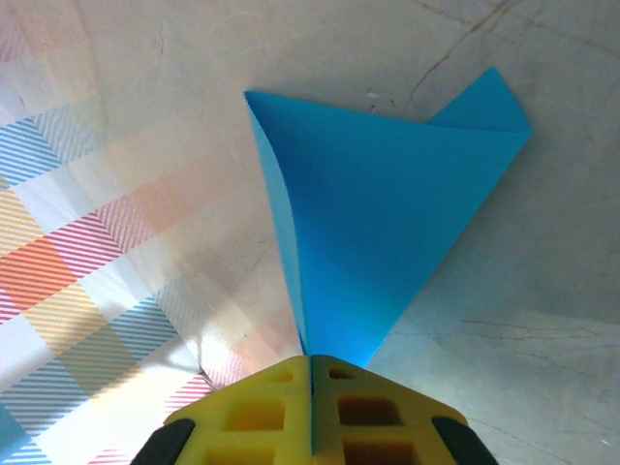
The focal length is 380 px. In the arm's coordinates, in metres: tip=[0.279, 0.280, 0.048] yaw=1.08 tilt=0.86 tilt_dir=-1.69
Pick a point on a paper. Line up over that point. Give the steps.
Paper: at (375, 194)
Spot straight below the gripper: (372, 323)
Gap right in the image: about -0.008 m
Gap up in the image: about 0.038 m
Image right, in the arm's axes = (cos(yaw), sin(yaw)) = (cos(1.08), sin(1.08)) = (0.471, 0.882)
Image up, in the arm's axes = (-sin(yaw), cos(yaw)) = (-0.882, 0.471)
Move = gap right * image right + gap up * image up = -0.008 * (0.471, 0.882) + 0.038 * (-0.882, 0.471) = (-0.037, 0.011) m
New position = tip + move = (0.279, 0.280) + (-0.037, 0.011) = (0.242, 0.291) m
Distance to move = sqrt((-0.037)^2 + 0.011^2) = 0.039 m
Lined up before moving (within 0.02 m)? 0.039 >= 0.02, so no
